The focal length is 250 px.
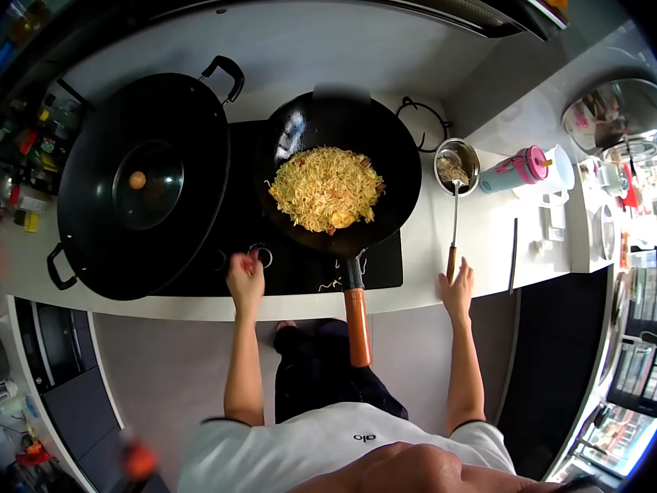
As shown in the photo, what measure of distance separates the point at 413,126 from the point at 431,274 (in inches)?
15.50

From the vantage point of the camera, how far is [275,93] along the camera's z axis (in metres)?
0.406

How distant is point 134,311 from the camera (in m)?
0.492

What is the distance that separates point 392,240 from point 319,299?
221 millimetres

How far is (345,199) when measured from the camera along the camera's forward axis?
1.564 ft

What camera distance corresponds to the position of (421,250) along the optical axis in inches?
23.59

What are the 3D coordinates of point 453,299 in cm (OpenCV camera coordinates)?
(27.9, 11.8, 50.6)

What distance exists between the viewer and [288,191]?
44.4 centimetres

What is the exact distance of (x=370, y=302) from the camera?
57.8 cm

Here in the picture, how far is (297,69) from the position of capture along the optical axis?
0.406 meters

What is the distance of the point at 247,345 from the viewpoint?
0.415m

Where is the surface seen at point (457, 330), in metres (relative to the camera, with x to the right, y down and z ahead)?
(0.270, 0.175, 0.457)

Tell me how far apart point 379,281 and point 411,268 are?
0.297 feet

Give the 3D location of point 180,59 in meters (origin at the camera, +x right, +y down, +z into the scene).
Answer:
(-0.301, -0.388, 0.344)

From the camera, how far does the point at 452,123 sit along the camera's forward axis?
594mm

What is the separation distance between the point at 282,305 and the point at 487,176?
63.0 cm

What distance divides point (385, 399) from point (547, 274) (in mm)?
719
